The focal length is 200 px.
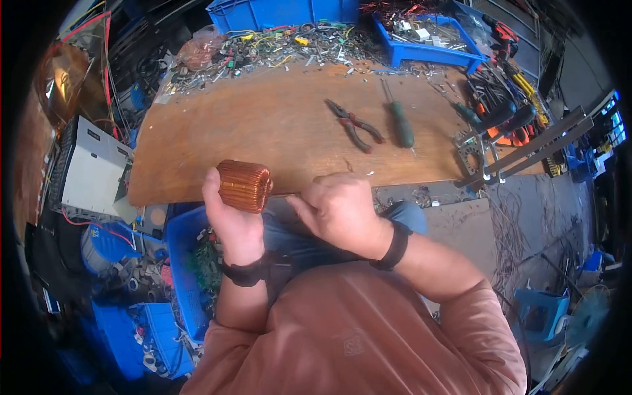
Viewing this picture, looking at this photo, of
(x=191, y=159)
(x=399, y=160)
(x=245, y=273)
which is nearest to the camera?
(x=245, y=273)

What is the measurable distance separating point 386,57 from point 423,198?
32.91 inches

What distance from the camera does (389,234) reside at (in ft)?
0.784

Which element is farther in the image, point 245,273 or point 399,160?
point 399,160

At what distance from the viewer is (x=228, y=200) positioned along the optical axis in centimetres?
22.5

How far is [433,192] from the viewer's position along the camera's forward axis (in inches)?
41.61

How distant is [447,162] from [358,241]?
30.1cm

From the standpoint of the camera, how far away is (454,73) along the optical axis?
1.405 ft

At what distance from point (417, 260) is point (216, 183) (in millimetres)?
264

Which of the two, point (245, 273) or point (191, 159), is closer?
point (245, 273)

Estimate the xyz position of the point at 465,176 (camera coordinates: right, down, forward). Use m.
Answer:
(0.311, -0.036, 0.359)

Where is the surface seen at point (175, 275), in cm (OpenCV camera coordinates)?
(-68.0, 38.5, 70.0)

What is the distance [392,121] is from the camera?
1.304 ft

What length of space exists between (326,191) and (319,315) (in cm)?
17.1

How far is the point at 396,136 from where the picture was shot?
39.1 centimetres

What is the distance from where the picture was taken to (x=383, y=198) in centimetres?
110.7

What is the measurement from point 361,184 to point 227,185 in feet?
0.519

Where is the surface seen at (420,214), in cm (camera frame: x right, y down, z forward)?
(31.1, 6.8, 58.8)

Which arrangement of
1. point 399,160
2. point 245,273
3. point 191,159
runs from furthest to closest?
point 191,159
point 399,160
point 245,273

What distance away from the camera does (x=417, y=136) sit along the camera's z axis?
392mm

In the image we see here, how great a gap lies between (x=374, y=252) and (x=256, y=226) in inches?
6.03

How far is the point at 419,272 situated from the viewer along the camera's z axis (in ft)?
0.753
